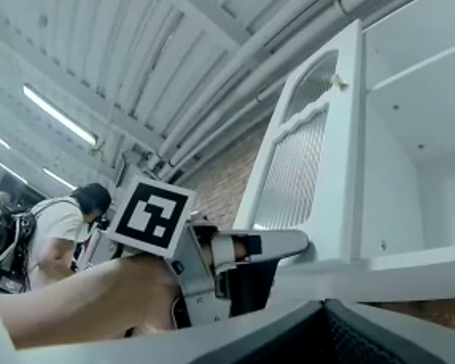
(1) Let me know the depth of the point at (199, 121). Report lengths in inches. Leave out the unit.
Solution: 88.9
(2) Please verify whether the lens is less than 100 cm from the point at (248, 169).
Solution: no
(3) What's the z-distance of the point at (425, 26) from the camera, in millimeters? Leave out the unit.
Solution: 416
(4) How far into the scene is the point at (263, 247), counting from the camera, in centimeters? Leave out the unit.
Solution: 22.9
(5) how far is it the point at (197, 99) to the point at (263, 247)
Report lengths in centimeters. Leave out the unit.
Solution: 182.9
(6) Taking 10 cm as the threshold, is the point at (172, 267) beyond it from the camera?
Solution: yes
